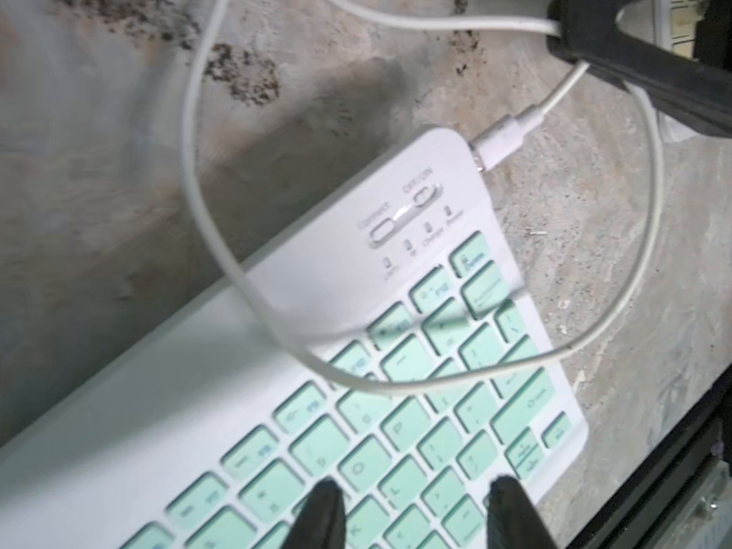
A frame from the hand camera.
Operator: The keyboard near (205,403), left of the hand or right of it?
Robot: left
